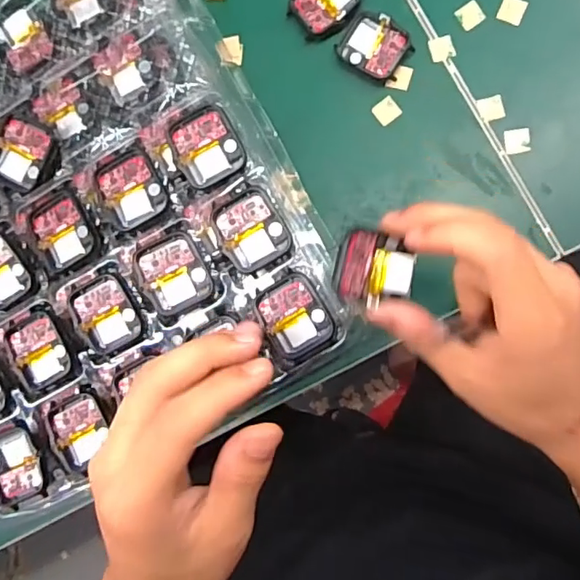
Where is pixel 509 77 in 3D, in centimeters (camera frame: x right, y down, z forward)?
(14.5, -14.1, 35.9)

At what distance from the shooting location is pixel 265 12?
0.39 m

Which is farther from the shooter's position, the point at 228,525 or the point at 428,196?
the point at 428,196

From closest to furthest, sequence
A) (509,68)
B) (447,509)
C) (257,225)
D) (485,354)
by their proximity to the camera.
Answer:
1. (485,354)
2. (257,225)
3. (509,68)
4. (447,509)

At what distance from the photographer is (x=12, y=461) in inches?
13.42

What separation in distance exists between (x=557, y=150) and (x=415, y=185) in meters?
0.09

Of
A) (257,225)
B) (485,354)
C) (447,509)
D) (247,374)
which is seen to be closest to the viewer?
(247,374)

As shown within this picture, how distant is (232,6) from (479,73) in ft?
0.60

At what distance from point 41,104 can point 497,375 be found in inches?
12.14

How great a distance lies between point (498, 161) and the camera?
35.9 cm

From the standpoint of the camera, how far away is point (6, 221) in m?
0.34

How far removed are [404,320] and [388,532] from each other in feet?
0.80

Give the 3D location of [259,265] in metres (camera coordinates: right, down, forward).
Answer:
(-0.018, -0.014, 0.317)

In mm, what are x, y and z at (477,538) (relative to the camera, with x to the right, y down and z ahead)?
(144, 191, 418)

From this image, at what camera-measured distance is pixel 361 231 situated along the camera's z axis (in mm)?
274

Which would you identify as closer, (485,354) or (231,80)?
(485,354)

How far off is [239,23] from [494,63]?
18.0cm

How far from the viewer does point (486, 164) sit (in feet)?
1.19

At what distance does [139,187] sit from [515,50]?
0.852ft

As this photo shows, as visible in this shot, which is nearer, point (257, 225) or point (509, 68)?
point (257, 225)

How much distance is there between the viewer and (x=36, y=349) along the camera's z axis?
336 millimetres

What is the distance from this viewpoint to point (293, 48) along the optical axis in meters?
0.38

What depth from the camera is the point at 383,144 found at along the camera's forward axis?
1.232ft
